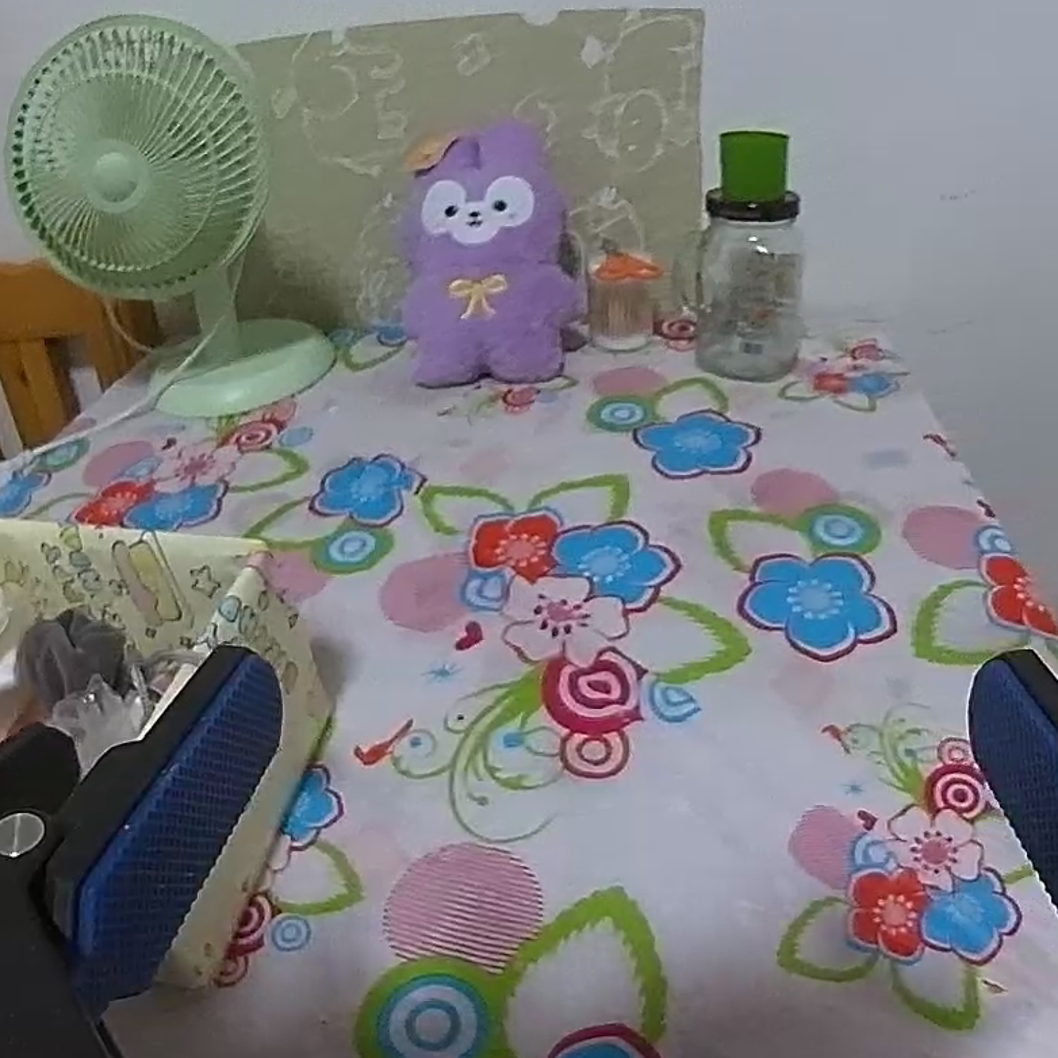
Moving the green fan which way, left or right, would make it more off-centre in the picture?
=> Left
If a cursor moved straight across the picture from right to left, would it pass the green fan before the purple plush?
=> No
